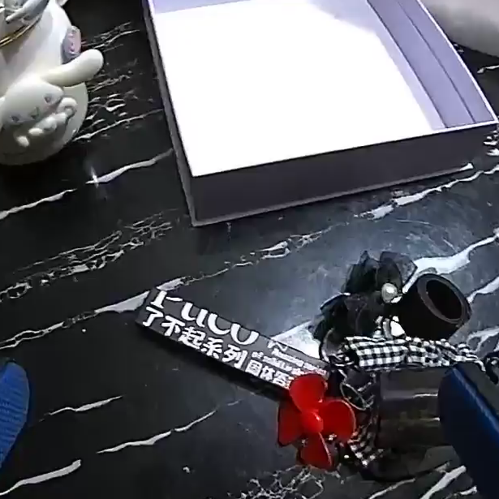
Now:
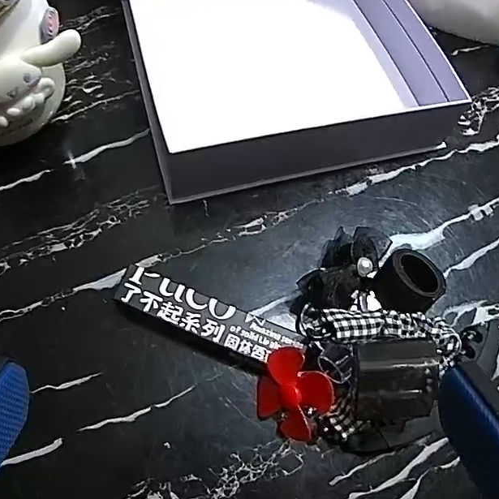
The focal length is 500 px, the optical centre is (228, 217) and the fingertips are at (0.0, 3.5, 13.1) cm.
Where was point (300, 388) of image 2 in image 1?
[321, 415]
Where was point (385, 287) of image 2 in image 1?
[408, 313]
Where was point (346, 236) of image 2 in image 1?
[371, 260]
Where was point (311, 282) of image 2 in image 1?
[335, 308]
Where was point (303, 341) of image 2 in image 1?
[326, 368]
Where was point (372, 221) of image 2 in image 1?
[397, 244]
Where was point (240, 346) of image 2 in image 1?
[262, 372]
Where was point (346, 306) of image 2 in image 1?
[370, 332]
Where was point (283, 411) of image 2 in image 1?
[304, 438]
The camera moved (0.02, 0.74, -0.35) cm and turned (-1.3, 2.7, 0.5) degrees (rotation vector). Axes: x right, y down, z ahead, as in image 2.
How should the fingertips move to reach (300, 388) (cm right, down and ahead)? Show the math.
Same point in image 1: (321, 415)
Lens distortion: too large to triangulate
Depth ≈ 25.9 cm
Right of the camera ≈ 3.9 cm
Down from the camera ≈ 9.3 cm
From the fingertips = (right, down, depth) − fingertips = (3.9, 9.3, 25.9) − (0.0, 3.5, 13.1) = (3.9, 5.8, 12.8) cm
Would the fingertips close on that exact spot? no
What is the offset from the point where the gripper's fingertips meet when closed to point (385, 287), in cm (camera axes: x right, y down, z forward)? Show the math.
Same point in image 1: (408, 313)
Lens distortion: too large to triangulate
Depth ≈ 29.1 cm
Right of the camera ≈ 9.5 cm
Down from the camera ≈ 4.2 cm
From the fingertips = (right, down, depth) − fingertips = (9.5, 4.2, 29.1) − (0.0, 3.5, 13.1) = (9.5, 0.7, 16.0) cm
Would the fingertips close on that exact spot? no
